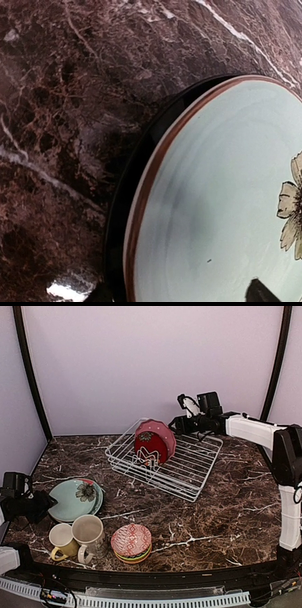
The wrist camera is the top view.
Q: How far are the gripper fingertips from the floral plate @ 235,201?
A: Around 65 millimetres
